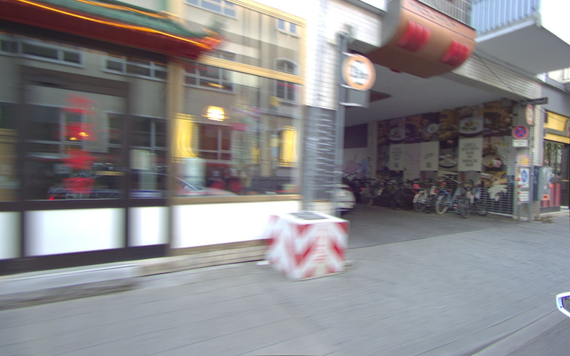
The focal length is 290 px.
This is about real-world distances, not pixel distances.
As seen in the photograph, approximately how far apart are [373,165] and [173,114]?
41.9 ft

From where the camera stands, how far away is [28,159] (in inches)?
123

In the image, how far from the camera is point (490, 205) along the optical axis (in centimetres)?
1054

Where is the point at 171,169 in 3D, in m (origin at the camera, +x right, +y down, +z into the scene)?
(-1.54, -0.14, 3.88)

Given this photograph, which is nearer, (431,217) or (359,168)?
(431,217)

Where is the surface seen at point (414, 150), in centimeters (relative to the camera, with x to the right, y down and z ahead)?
(575, -130, 1320)

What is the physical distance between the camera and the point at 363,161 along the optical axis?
15.9 m

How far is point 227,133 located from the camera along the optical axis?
25.2 ft

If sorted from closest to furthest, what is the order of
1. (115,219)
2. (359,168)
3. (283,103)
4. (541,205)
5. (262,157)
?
1. (115,219)
2. (283,103)
3. (262,157)
4. (541,205)
5. (359,168)

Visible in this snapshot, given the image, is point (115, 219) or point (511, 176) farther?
point (511, 176)

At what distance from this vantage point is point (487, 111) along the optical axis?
10624 mm

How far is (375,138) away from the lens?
15.1m

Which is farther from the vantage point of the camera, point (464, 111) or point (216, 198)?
point (464, 111)

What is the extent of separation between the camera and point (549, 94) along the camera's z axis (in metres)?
10.2

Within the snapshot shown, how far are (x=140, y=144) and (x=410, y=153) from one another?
38.6ft

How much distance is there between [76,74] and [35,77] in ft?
1.19

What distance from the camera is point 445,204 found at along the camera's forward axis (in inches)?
420

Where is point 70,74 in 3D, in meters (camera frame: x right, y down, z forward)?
(-2.44, -1.15, 3.29)

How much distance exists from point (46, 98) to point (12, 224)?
1.99 meters

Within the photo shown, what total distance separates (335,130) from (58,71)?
12.8 feet

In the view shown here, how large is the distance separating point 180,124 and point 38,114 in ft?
5.87

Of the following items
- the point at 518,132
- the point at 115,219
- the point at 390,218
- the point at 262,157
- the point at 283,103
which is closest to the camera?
the point at 115,219

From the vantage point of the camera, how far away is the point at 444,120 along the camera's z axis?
1196 centimetres
